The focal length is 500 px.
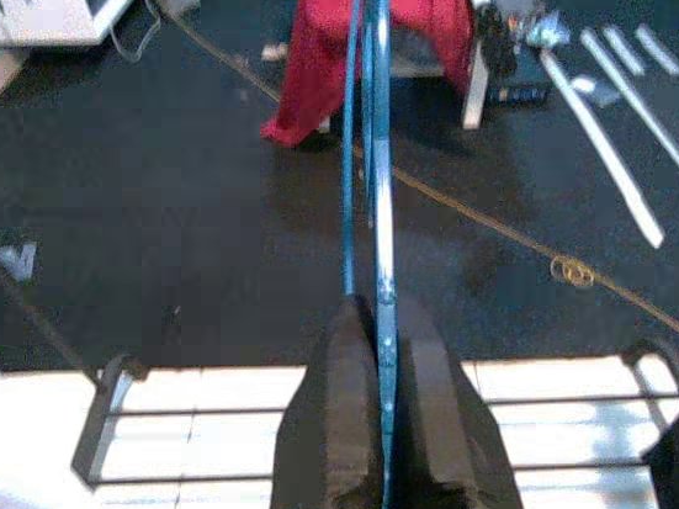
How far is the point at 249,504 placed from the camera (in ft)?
2.746

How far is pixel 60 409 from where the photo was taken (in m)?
0.936

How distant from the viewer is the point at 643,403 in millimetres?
929

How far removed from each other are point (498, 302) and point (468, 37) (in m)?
0.587

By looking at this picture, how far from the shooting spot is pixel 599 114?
1468 mm

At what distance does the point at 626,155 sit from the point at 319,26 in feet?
2.948

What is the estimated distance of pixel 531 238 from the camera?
1.168 m

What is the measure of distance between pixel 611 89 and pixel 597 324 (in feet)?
3.015

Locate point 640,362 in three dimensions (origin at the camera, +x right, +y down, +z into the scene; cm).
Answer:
(58.2, 21.0, 96.2)

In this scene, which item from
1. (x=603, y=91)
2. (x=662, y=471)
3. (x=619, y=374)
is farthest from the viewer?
(x=603, y=91)

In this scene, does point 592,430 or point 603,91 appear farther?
point 603,91

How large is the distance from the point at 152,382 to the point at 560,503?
76.0 cm

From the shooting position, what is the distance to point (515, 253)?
1142 millimetres

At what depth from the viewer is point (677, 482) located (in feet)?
2.293

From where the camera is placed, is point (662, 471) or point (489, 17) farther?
point (489, 17)

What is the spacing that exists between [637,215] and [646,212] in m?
0.026

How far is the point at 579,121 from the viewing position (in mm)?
1448

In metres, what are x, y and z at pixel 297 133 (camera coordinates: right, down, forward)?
(-0.115, -0.330, 1.363)

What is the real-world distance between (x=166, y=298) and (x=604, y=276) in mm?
956

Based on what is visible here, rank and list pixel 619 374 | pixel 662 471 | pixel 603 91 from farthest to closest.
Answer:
pixel 603 91 > pixel 619 374 > pixel 662 471

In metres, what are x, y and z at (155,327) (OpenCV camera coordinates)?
(-0.379, 0.150, 1.034)

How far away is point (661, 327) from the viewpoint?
3.321 feet
